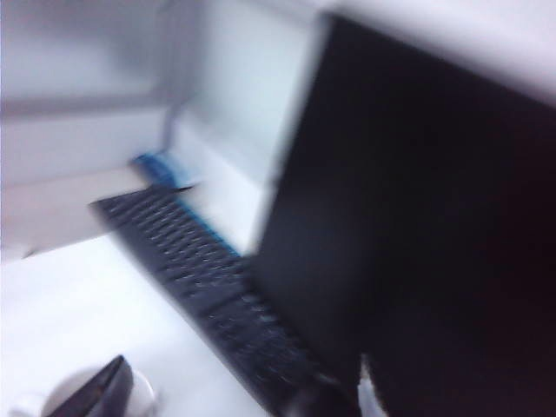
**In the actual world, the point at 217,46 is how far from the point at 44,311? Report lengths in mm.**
Approximately 535 mm.

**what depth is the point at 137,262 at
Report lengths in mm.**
Around 574 mm.

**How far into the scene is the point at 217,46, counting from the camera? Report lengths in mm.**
Somewhere near 751 mm.

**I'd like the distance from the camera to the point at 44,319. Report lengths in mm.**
I'd estimate 473 mm.

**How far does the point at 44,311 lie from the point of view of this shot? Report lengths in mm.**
Estimated at 480 mm.

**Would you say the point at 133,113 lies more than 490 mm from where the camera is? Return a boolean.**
true

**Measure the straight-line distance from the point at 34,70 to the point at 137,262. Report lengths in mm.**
Approximately 364 mm.

